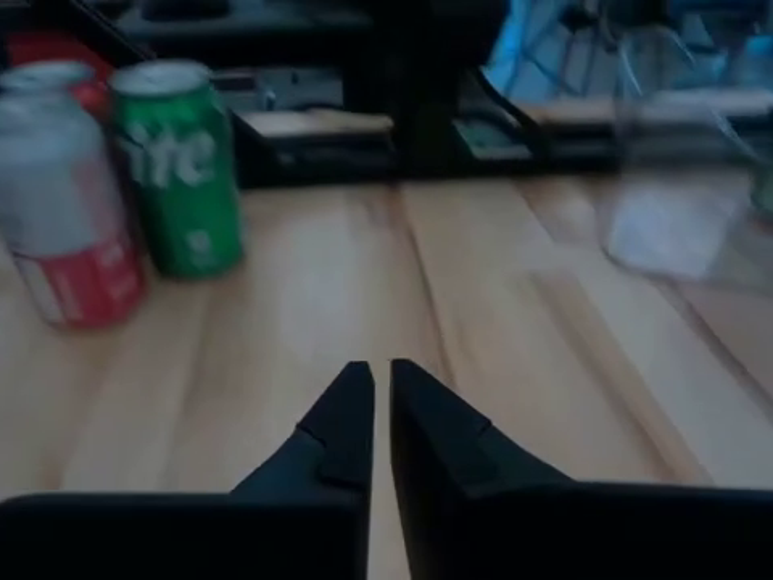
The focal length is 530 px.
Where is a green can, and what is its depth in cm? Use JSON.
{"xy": [179, 161], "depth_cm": 28.6}
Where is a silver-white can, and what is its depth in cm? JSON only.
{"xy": [57, 200], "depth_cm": 25.7}
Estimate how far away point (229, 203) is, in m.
0.32
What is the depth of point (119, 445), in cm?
24.6
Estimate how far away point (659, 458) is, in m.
0.23
